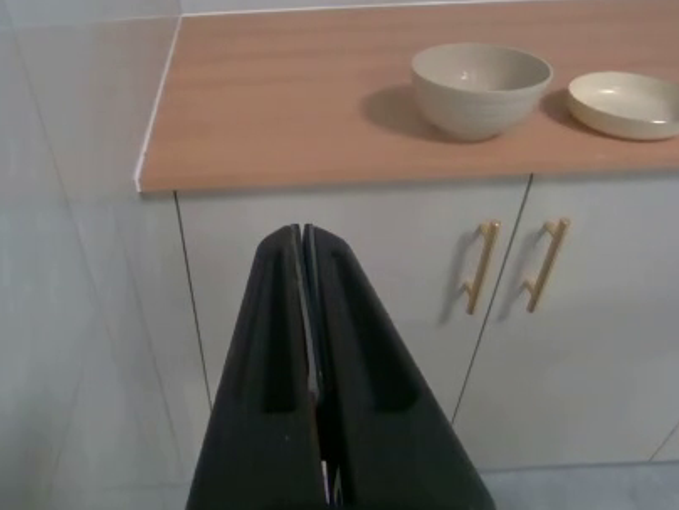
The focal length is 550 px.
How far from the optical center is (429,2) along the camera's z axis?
982 mm

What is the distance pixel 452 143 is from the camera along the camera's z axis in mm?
656

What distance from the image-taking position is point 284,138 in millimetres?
653

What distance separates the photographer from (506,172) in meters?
0.606

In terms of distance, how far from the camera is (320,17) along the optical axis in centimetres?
92.4

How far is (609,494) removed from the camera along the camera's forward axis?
3.530 ft

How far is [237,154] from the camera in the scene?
616 millimetres

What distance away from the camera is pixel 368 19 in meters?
0.930

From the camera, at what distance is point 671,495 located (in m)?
1.086
